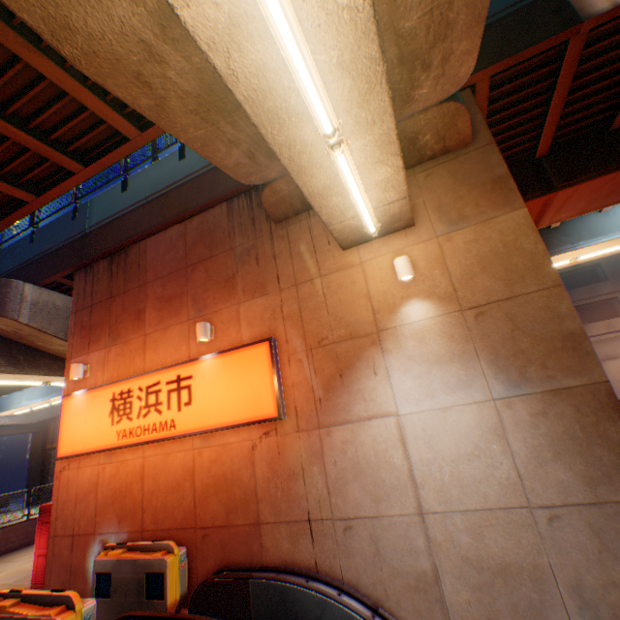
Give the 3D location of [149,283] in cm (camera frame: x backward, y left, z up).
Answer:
(-876, 453, 75)

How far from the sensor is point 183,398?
7.04 m

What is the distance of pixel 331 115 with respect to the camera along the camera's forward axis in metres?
3.55

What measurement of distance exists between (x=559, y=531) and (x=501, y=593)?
1180 mm

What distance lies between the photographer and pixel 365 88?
335cm

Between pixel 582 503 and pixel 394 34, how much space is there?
261 inches

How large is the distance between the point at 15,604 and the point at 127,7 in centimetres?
790

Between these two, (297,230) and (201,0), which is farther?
(297,230)

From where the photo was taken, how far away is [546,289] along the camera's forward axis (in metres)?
4.98

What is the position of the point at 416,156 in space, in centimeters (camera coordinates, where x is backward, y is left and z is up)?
(-624, -214, 309)

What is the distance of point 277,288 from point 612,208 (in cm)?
1444

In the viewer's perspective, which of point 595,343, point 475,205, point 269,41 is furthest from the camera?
point 595,343

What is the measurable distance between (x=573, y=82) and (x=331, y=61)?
309 inches

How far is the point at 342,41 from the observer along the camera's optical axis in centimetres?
289

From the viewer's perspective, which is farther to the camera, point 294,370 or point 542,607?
point 294,370

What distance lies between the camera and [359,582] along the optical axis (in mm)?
4984

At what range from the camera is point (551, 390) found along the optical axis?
4.64 metres

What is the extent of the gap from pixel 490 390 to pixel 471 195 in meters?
3.57

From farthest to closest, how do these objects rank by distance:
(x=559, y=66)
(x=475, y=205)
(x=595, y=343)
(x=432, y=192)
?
(x=595, y=343) → (x=559, y=66) → (x=432, y=192) → (x=475, y=205)

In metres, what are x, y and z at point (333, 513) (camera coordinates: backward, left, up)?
(-5.39, -0.41, -3.55)

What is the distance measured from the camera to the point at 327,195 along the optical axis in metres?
4.86

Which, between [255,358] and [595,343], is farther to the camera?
[595,343]

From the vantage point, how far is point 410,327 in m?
5.67
